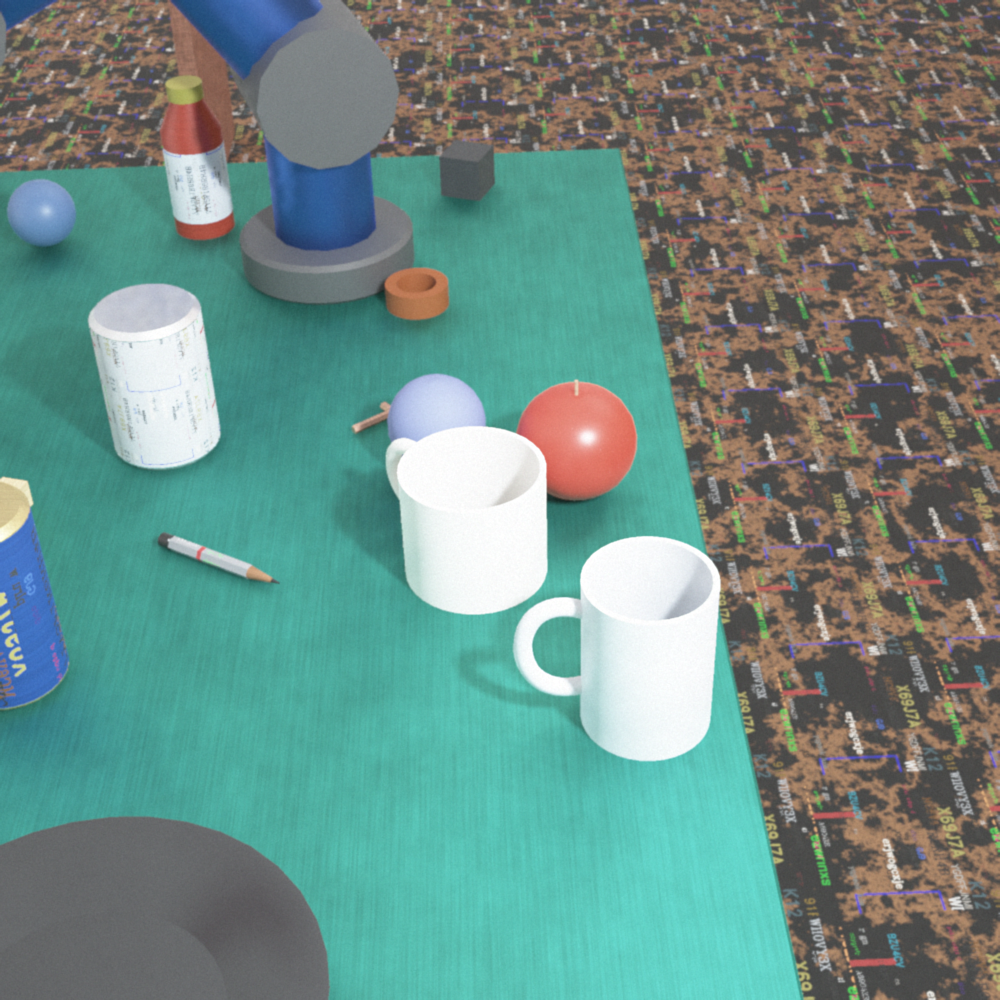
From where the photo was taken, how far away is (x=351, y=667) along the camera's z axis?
0.927 m

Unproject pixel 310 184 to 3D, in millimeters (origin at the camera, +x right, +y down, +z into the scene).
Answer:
(-149, -248, 1240)

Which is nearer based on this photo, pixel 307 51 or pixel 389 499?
pixel 389 499

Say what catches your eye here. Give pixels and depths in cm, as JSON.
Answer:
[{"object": "bottle", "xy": [195, 162], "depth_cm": 133.0}]

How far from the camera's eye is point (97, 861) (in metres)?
0.797

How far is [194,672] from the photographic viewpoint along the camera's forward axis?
92.7 cm

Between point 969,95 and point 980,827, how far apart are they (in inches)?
91.23

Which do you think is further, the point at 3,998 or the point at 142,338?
the point at 142,338

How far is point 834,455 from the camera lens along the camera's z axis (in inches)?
101.03

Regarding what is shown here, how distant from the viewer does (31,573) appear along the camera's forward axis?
86.9cm

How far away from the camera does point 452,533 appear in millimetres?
927

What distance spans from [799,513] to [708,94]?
1664 millimetres

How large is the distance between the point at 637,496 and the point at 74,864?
0.442m

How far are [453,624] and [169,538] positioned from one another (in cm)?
20.1

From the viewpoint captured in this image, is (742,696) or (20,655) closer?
(20,655)

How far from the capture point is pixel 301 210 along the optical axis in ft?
4.116

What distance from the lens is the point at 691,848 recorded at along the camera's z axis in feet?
2.657

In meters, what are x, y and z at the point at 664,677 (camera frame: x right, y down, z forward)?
(0.086, 0.093, 0.824)
